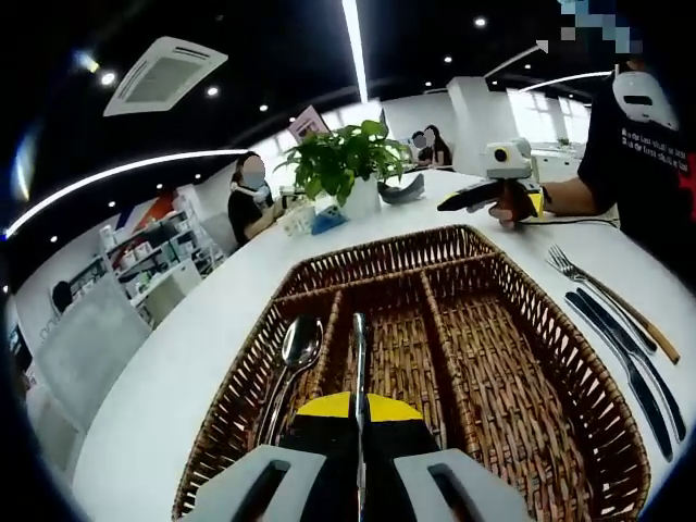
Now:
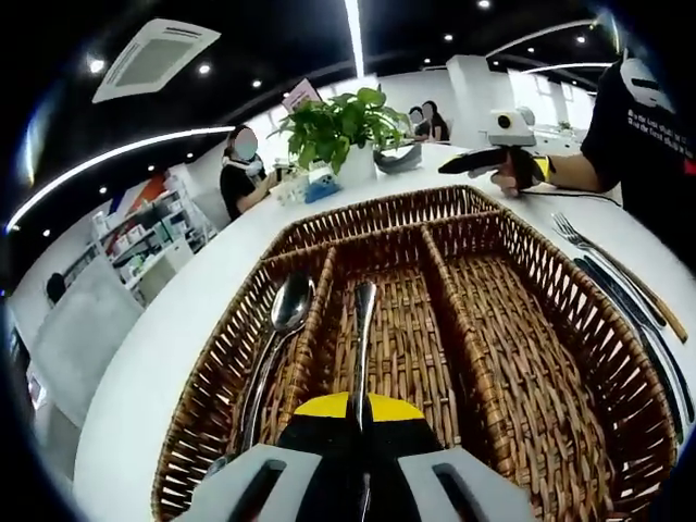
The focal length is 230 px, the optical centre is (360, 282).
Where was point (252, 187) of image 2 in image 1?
[259, 214]
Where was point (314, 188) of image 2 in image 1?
[320, 220]
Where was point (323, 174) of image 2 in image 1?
[329, 205]
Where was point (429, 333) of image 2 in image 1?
[425, 372]
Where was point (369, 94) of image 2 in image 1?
[372, 126]
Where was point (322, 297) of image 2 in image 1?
[330, 341]
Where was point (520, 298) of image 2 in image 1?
[510, 337]
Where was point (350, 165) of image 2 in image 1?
[355, 197]
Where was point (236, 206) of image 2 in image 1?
[244, 232]
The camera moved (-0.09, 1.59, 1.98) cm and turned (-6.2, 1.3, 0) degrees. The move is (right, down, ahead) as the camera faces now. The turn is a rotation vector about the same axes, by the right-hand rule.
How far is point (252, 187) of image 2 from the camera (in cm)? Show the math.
Match in image 1: (259, 214)
Lens distortion: too large to triangulate
Depth by eye ~ 120.6 cm
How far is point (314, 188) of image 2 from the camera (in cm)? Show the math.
Match in image 1: (320, 220)
Lens distortion: small
Corrected for the turn = (320, 220) rotated by (6.2, -1.3, 0) degrees = (313, 192)
Shift in y = 192 - 188 = 4 px, too small to triangulate
Depth by eye ~ 64.3 cm
